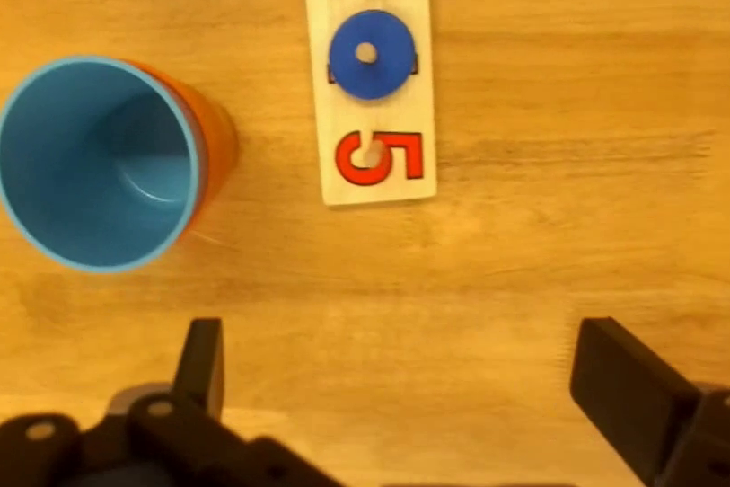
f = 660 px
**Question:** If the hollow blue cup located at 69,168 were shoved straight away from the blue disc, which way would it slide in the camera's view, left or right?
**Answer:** Left

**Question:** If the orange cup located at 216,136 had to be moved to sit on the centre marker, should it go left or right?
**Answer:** Right

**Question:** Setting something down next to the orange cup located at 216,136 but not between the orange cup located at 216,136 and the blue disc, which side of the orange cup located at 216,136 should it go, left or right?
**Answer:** Left

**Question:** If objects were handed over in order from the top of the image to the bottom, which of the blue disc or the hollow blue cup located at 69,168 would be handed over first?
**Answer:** The blue disc

